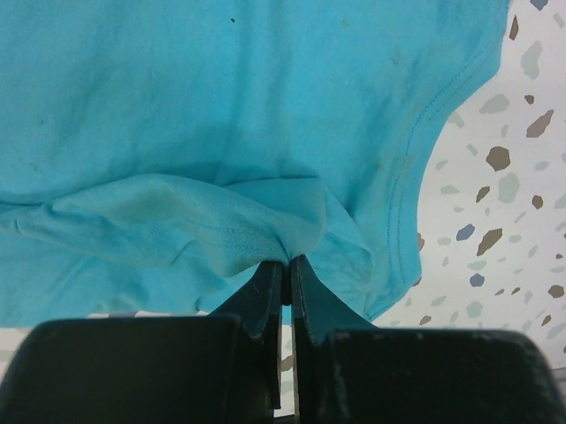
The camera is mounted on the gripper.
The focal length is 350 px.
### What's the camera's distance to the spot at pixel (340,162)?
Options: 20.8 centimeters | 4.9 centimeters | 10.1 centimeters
20.8 centimeters

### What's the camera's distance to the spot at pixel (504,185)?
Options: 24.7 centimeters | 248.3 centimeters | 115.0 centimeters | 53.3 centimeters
24.7 centimeters

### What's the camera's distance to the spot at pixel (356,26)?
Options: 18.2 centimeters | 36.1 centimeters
18.2 centimeters

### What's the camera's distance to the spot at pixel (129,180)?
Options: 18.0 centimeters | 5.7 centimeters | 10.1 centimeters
18.0 centimeters

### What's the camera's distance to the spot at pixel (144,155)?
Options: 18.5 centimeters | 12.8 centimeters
18.5 centimeters

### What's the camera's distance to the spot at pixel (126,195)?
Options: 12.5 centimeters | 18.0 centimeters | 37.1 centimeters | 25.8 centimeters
18.0 centimeters

